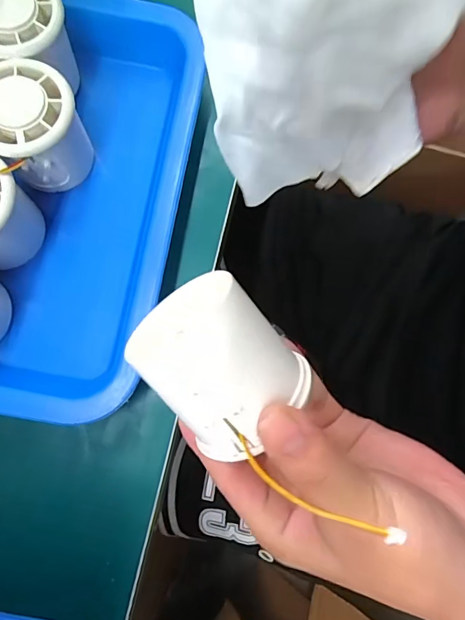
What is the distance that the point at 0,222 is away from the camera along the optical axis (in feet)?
0.718

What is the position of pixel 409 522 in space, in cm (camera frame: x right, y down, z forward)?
(6.6, 7.8, 16.0)

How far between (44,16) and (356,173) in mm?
202

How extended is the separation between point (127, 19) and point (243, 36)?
161mm

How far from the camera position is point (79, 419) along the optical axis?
226mm

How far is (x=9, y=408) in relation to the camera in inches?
8.84

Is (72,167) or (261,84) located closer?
(261,84)

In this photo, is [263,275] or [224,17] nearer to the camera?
[224,17]

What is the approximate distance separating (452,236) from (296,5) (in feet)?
1.180

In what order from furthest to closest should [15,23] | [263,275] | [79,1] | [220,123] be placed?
[263,275] > [79,1] > [15,23] > [220,123]

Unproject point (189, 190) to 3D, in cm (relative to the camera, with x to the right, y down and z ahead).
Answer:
(-3.0, -8.2, 28.9)

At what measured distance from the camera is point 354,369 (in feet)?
1.342

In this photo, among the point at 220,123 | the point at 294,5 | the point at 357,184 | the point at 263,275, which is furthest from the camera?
the point at 263,275

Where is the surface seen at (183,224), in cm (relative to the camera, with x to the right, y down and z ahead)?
(-3.4, -6.0, 29.3)

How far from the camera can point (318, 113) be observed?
165 mm

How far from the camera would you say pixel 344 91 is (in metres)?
0.160

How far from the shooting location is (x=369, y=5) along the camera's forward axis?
0.457ft

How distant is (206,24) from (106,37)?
0.161 meters

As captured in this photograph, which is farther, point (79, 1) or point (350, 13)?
point (79, 1)

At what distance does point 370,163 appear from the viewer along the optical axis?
7.58 inches

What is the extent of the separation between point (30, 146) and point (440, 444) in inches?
13.33

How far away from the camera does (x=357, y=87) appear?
6.28 inches
